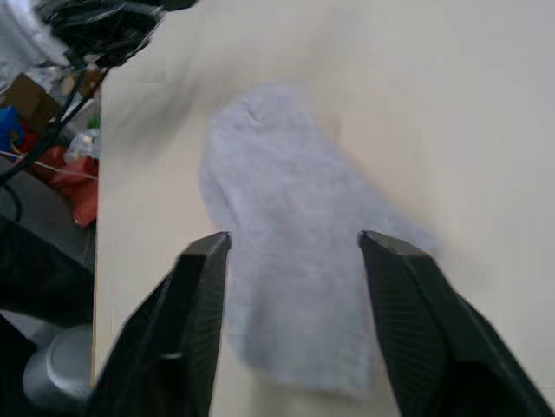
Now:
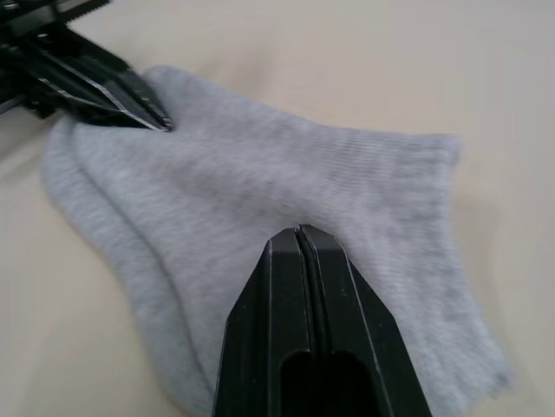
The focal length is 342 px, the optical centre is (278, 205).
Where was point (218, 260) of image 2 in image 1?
[290, 257]
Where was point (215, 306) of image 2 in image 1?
[286, 286]
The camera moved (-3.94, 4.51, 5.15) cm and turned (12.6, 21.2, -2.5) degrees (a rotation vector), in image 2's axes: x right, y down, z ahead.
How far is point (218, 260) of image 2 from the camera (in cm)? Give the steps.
Same point in image 1: (290, 257)
Lens distortion: small
Corrected for the turn = (290, 257) rotated by (-12.6, -21.2, 2.5) degrees = (150, 342)
Shift in y = 342 - 260 = 82 px
Pixels from centre = 342 - 205 = 137 px
Depth = (focal length * move down - pixels from centre * move ahead) / shift = (342 * 4.51 - 137 * 5.15) / 82 = (1542.42 - 705.55) / 82 = 836.87 / 82 = 10.2 cm
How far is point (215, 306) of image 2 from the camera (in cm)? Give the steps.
Same point in image 1: (286, 286)
Lens distortion: small
Corrected for the turn = (286, 286) rotated by (-12.6, -21.2, 2.5) degrees = (143, 378)
Shift in x = 143 - 215 = -72 px
Pixels from centre = 143 - 278 = -135 px
Depth = (focal length * move right - pixels from centre * move ahead) / shift = (342 * (-3.94) - (-135) * 5.15) / (-72) = (-1347.48 - (-695.25)) / (-72) = -652.23 / (-72) = 9.1 cm
